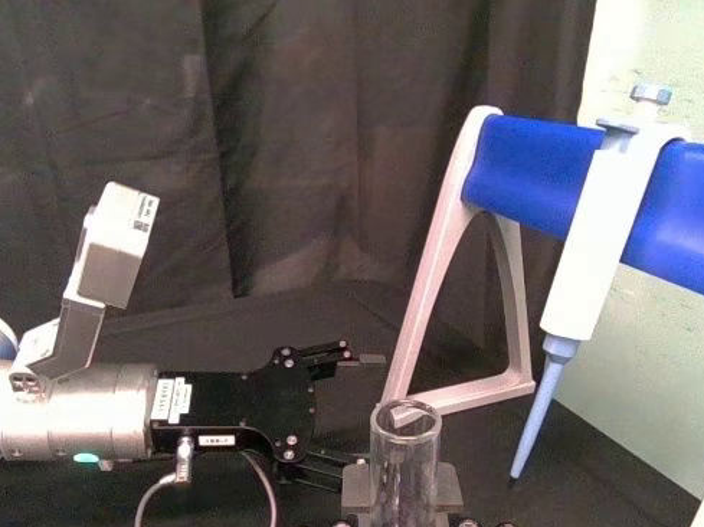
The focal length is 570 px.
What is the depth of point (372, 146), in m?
0.78
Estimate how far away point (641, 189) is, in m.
0.29
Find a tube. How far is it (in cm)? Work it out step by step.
Position in the image: (403, 425)
Endpoints: (373, 499), (435, 499)
Span in the image = 435 - 373 = 62 px
Actual span ≈ 1.5 cm
Depth = focal length * actual span / span in the image = 570 * 1.5 / 62 = 13.8 cm
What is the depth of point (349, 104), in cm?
74.7
